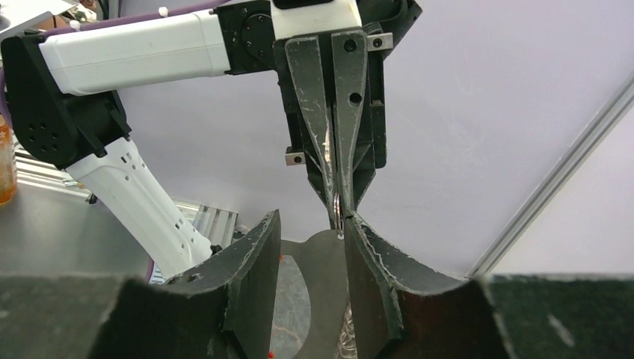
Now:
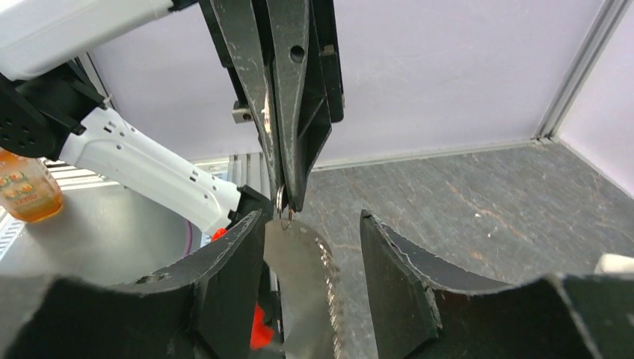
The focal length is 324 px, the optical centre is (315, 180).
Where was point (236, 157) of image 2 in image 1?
[206, 209]
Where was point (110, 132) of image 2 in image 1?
[125, 162]
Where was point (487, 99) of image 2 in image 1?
[438, 232]
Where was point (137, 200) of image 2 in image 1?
[95, 219]
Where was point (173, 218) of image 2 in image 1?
[125, 249]
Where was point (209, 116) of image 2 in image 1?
[198, 164]
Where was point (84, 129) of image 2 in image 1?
[105, 153]
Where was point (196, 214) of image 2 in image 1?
[165, 259]
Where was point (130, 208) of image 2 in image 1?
[84, 224]
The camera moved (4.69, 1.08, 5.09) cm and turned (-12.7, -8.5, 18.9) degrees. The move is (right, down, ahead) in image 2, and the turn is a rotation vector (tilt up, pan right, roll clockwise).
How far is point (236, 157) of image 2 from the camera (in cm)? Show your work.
In image 1: (206, 209)
Lens distortion: small
Corrected for the turn = (206, 209) rotated by (12.7, 8.5, -18.9) degrees = (260, 163)
Shift in x = 260 − 236 = 24 px
Pixels from centre = 260 − 315 = -55 px
Depth = (focal length × move right − pixels from centre × move ahead) / shift = (324 × 4.69 − (-55) × 5.09) / 24 = (1519.56 − (-279.95)) / 24 = 1799.51 / 24 = 75.0 cm
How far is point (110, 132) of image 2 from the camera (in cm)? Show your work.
In image 1: (125, 162)
Lens distortion: small
Corrected for the turn = (125, 162) rotated by (12.7, 8.5, -18.9) degrees = (175, 146)
Shift in x = 175 − 110 = 65 px
Pixels from centre = 175 − 315 = -140 px
Depth = (focal length × move right − pixels from centre × move ahead) / shift = (324 × 4.69 − (-140) × 5.09) / 65 = (1519.56 − (-712.6)) / 65 = 2232.16 / 65 = 34.3 cm
